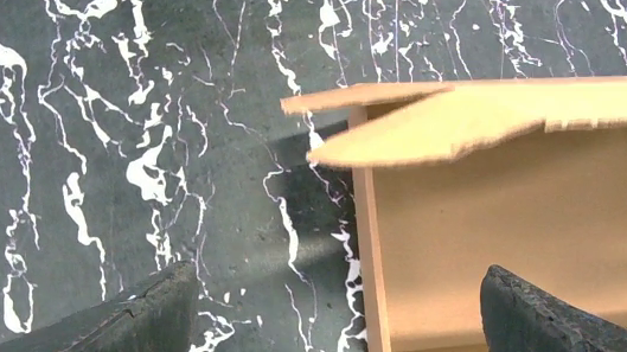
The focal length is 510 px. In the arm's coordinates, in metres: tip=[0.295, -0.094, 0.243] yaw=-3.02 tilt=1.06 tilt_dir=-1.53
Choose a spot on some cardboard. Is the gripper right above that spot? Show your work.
Cardboard: at (552, 178)
Spot straight below the gripper: (300, 289)
Error right in the picture ≈ 0.199 m
Error up in the picture ≈ 0.087 m
Picture right, in the arm's axes = (cos(yaw), sin(yaw)) = (cos(-3.02), sin(-3.02)) = (-0.993, -0.121)
Picture up, in the arm's axes = (-sin(yaw), cos(yaw)) = (0.121, -0.993)
Move = error right × picture right + error up × picture up = 0.199 × (-0.993, -0.121) + 0.087 × (0.121, -0.993) = (-0.187, -0.110) m
Goal = tip + move = (0.295, -0.094) + (-0.187, -0.110) = (0.108, -0.204) m
Length of the move = √((-0.187)² + (-0.110)²) = 0.217 m
Lined up (within 0.02 m)? 0.217 ≥ 0.02, so no
